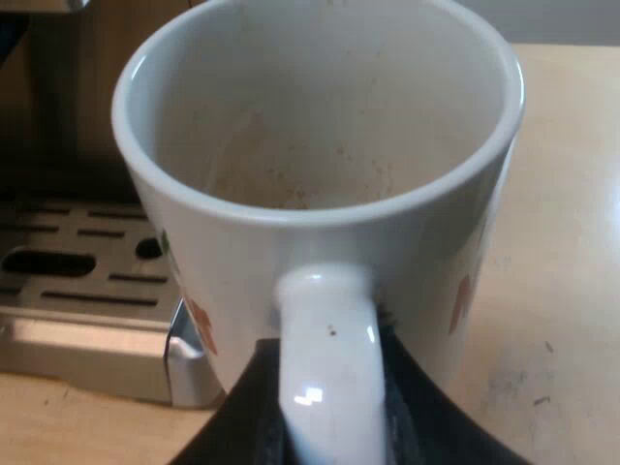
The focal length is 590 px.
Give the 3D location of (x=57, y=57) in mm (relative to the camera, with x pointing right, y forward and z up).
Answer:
(-142, 326, 101)

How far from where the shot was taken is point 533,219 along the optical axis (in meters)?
0.427

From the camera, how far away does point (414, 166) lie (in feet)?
0.541

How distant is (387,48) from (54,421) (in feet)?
0.962

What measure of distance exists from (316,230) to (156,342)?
22.7 centimetres

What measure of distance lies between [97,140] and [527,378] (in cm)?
29.3

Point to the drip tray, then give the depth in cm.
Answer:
(77, 262), 34.9 cm

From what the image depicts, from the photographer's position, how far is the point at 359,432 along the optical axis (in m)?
0.085

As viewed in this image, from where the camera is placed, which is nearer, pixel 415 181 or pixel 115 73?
pixel 415 181

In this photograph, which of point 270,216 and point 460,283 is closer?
point 270,216

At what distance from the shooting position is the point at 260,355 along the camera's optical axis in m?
0.097

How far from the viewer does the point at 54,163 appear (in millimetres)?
388

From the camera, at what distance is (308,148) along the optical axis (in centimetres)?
17.5

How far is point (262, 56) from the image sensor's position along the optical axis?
0.500ft

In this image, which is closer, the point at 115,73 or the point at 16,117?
the point at 115,73

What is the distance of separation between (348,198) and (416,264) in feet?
0.229

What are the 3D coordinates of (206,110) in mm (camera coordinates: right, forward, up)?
(-28, 151, 34)

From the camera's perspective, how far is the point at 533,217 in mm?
428
